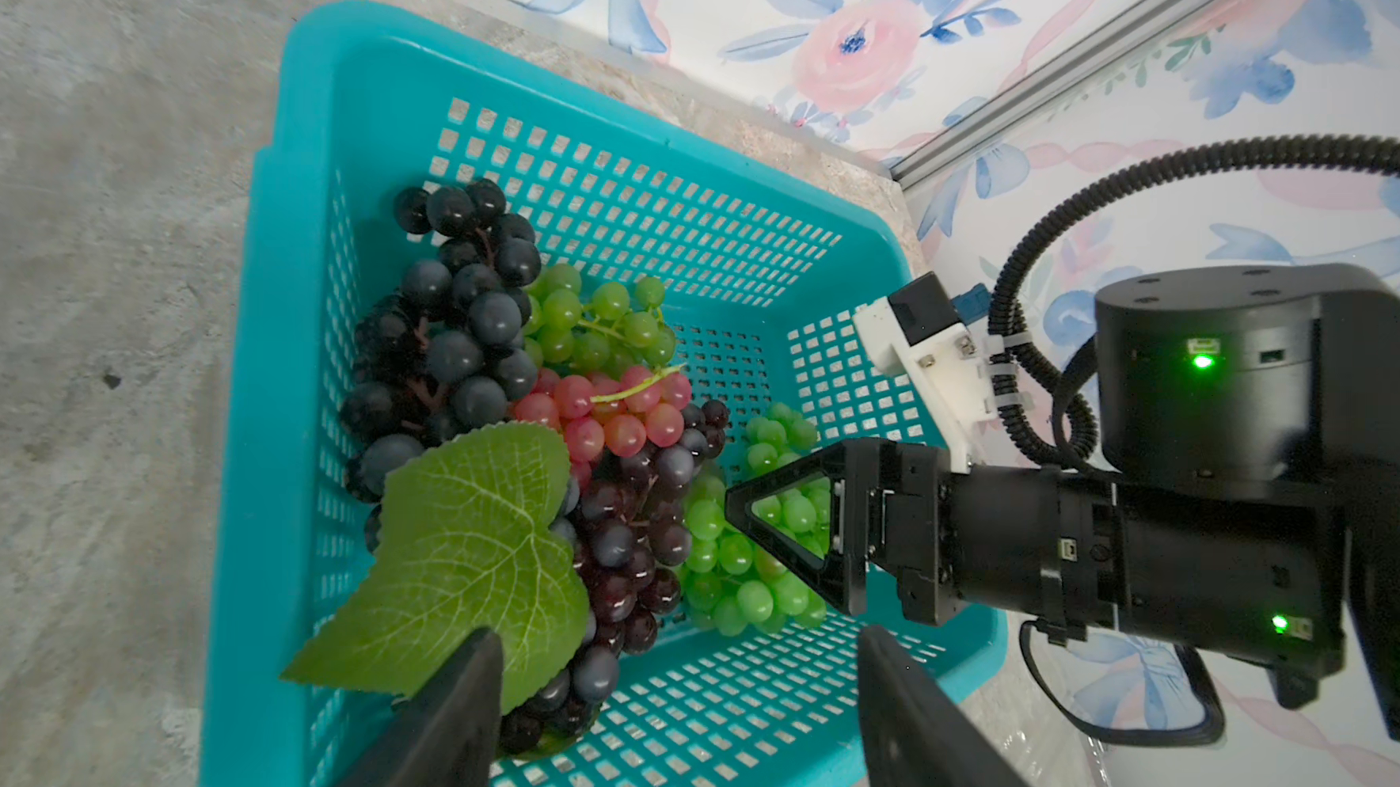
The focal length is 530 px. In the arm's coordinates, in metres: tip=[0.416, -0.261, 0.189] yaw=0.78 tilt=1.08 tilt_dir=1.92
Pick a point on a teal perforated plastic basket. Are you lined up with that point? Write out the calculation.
Teal perforated plastic basket: at (728, 723)
Going straight down, the gripper lands at: (524, 641)
Gap right in the image ~ 0.102 m
Gap up in the image ~ -0.029 m
Image right, in the arm's axes = (cos(yaw), sin(yaw)) = (cos(0.78), sin(0.78)) = (0.711, 0.703)
Image up, in the arm's axes = (-sin(yaw), cos(yaw)) = (-0.703, 0.711)
Move = gap right * image right + gap up * image up = 0.102 * (0.711, 0.703) + (-0.029) * (-0.703, 0.711) = (0.093, 0.051) m
New position = tip + move = (0.416, -0.261) + (0.093, 0.051) = (0.509, -0.210) m
Distance to move = sqrt(0.093**2 + 0.051**2) = 0.106 m
Lined up (within 0.02 m)? 0.106 >= 0.02, so no
